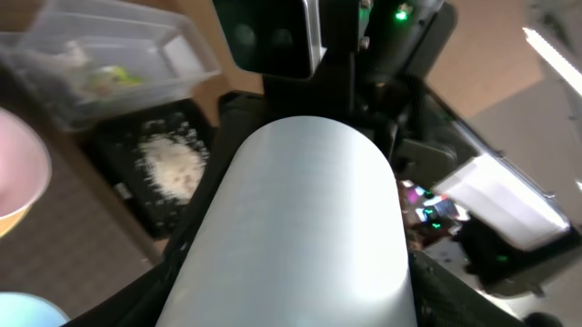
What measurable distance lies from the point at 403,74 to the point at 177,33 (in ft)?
1.81

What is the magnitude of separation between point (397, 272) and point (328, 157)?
3.6 centimetres

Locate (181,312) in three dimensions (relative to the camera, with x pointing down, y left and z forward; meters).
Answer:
(0.033, 0.025, 0.065)

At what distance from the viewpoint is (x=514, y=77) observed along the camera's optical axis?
0.78 meters

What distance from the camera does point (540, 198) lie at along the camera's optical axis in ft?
0.97

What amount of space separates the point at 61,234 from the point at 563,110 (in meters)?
3.67

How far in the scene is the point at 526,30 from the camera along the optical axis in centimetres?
73.8

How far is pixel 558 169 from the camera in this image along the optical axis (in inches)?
113.00

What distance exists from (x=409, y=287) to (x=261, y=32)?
3.70 inches

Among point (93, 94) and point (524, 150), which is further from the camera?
point (524, 150)

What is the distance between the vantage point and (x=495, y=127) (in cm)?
283.9

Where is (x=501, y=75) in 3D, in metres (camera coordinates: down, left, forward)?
(-0.234, -0.551, 0.774)

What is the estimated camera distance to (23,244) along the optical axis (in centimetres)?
28.6

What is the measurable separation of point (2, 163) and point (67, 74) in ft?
0.48

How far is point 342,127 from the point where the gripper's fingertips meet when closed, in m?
0.05

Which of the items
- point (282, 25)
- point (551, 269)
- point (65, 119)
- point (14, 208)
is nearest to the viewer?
point (282, 25)

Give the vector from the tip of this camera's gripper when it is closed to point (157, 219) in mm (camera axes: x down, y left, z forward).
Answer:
(47, 198, 336)

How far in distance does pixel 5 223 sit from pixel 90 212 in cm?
9.9

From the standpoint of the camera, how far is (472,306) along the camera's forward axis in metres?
0.06

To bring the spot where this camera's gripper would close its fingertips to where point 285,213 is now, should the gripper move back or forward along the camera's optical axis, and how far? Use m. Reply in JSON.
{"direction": "back", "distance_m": 0.025}

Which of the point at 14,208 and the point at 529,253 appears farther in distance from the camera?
the point at 529,253

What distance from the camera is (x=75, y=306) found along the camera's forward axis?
0.984 feet

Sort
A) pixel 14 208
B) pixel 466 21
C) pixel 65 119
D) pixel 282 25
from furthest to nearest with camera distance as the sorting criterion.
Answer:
pixel 466 21, pixel 65 119, pixel 14 208, pixel 282 25

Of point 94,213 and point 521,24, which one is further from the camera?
point 521,24

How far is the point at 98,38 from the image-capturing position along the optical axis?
1.494 feet

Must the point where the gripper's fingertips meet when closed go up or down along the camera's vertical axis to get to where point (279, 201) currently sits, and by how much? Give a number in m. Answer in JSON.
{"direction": "up", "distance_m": 0.024}

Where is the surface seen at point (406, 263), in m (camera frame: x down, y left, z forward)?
(0.028, -0.032, 0.082)
